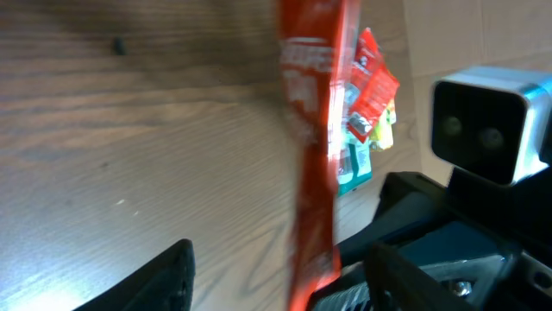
The camera's distance to the point at (485, 186) is greater than its distance to the point at (536, 85) by 3.6 cm.
The camera's distance to the point at (254, 62) is greater than its distance to the point at (95, 195) by 12.9 cm.
The camera's distance to the point at (157, 92) is greater than its distance to the point at (73, 64) by 4.9 cm.
The point at (191, 130) is at a depth of 29.8 cm.
distance from the point at (157, 92) to the point at (536, 85) is roughly 27.5 cm
The point at (73, 64) lies at a distance from the point at (95, 195) of about 10.8 cm.
The point at (254, 62) and the point at (485, 186) sit about 29.5 cm from each other.
